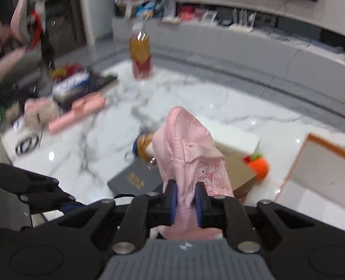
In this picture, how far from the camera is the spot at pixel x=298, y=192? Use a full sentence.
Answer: From where the picture was taken, the spot at pixel x=298, y=192 is about 13.5 inches away.
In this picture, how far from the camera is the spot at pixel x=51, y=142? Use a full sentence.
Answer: From where the picture was taken, the spot at pixel x=51, y=142 is about 19.6 inches away.
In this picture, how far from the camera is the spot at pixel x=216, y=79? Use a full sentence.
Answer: From where the picture was taken, the spot at pixel x=216, y=79 is about 62.6 inches away.
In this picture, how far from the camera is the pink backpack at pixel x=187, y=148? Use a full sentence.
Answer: From where the picture was taken, the pink backpack at pixel x=187, y=148 is about 5.9 inches away.
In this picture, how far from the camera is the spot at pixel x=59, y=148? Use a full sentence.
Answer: From where the picture was taken, the spot at pixel x=59, y=148 is about 18.8 inches away.
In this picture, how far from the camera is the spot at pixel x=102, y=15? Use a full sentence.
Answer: From where the picture was taken, the spot at pixel x=102, y=15 is about 96.7 inches away.
